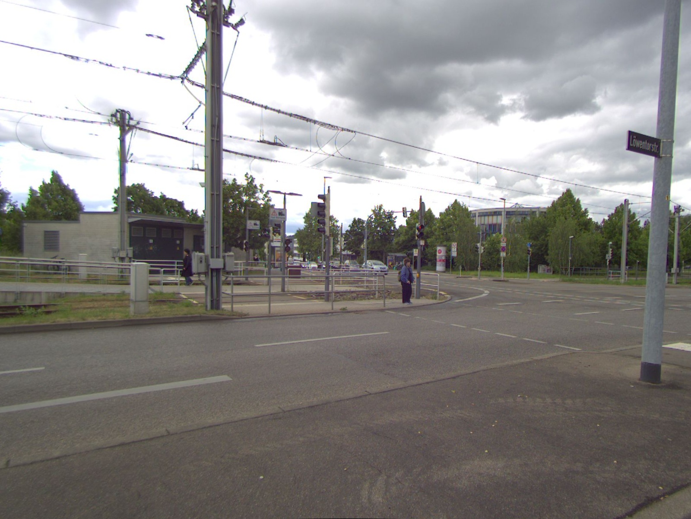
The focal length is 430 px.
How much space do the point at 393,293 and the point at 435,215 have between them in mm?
63352

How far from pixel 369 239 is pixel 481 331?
68946 mm

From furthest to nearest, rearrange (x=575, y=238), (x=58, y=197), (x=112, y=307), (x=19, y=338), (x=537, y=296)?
(x=575, y=238), (x=58, y=197), (x=537, y=296), (x=112, y=307), (x=19, y=338)

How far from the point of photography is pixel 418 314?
11.5 meters

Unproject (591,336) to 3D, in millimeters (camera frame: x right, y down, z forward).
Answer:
(4964, 1487, 8515)

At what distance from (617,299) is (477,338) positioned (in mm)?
12641

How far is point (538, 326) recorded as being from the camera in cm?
970

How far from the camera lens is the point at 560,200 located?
218ft

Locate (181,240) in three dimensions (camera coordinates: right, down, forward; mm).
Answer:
(-12296, -1356, 31960)

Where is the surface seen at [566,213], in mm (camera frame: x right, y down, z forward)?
(33819, -6791, 64787)

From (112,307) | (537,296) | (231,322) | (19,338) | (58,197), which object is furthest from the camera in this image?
(58,197)

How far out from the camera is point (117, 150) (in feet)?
72.2

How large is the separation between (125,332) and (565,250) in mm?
56415

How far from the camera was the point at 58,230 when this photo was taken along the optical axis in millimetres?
28140

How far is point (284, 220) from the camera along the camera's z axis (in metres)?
18.3

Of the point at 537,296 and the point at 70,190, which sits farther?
the point at 70,190

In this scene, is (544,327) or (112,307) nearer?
(544,327)

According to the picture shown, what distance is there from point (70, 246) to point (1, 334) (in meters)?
23.6

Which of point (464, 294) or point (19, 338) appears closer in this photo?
point (19, 338)

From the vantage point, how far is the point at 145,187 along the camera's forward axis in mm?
51487

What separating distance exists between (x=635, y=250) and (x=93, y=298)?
75.0 metres

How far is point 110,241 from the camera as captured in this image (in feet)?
88.7

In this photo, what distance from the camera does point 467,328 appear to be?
30.4 feet
